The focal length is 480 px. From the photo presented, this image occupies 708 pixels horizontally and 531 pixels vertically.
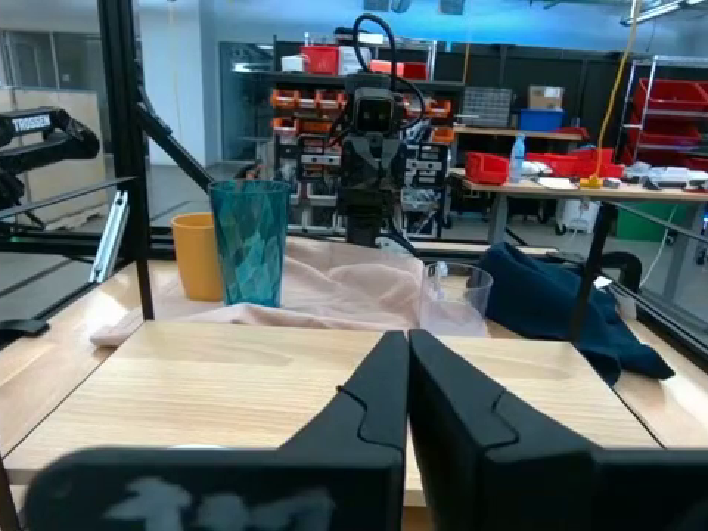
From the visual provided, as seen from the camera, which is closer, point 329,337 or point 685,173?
point 329,337

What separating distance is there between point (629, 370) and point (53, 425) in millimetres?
506

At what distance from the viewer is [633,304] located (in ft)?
2.006

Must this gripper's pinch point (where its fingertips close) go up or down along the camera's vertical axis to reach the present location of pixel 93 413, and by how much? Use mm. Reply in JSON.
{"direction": "down", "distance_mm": 78}

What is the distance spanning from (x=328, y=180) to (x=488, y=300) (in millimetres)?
1802

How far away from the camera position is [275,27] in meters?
4.710

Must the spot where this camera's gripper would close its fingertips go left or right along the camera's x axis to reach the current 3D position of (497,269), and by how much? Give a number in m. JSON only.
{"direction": "right", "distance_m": 0.162}

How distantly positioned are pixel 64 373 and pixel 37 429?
0.161m

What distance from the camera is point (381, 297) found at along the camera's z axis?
1.954 feet

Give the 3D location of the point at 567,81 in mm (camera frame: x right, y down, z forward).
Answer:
(1885, -1622, 4200)

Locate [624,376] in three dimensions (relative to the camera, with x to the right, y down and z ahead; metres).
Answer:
(0.272, 0.112, 0.474)

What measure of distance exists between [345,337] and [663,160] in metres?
4.319

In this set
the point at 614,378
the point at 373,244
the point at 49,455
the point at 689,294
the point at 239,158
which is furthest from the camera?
the point at 239,158

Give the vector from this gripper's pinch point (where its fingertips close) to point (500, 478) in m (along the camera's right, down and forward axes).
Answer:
(0.005, 0.004, -0.056)

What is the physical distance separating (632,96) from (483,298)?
4.234m

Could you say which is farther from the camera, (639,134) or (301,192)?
(639,134)

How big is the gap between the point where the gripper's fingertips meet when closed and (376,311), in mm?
472

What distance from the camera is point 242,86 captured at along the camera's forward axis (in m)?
4.944

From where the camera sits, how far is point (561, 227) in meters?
4.134

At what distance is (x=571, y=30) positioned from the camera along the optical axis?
435.2 cm

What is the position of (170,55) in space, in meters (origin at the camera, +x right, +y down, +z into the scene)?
(-1.863, -2.134, 4.856)

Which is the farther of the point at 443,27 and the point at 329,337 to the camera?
the point at 443,27

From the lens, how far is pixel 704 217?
2.744 metres

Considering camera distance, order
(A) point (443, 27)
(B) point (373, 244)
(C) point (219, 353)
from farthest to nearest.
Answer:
(A) point (443, 27) → (B) point (373, 244) → (C) point (219, 353)

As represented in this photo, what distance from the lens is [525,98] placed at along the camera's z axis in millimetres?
4238

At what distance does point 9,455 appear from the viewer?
27.4 cm

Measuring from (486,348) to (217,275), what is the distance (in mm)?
335
